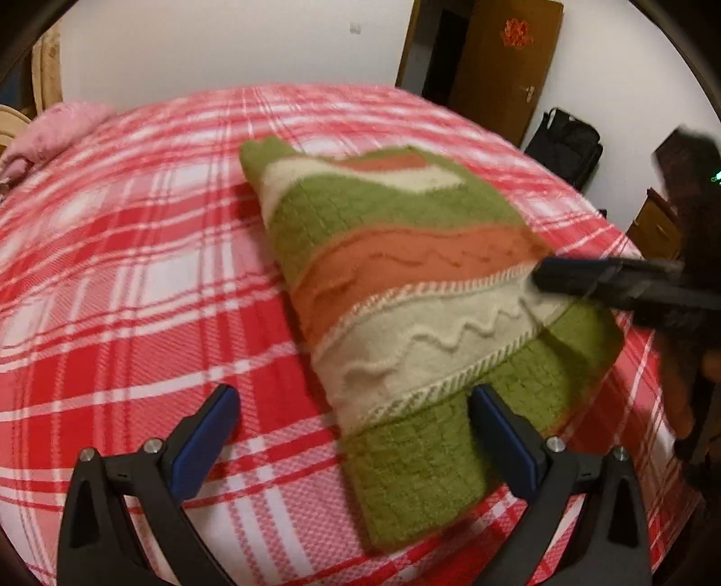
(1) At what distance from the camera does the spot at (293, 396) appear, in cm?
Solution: 12.4 centimeters
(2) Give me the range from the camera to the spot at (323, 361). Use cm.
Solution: 11.2 centimeters
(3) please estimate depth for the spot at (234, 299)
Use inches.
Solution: 6.1 inches
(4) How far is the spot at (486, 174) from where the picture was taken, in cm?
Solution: 36.1 centimeters
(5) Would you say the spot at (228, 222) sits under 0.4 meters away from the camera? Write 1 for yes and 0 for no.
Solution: 1
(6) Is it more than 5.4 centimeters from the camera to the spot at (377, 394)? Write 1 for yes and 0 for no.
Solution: 1
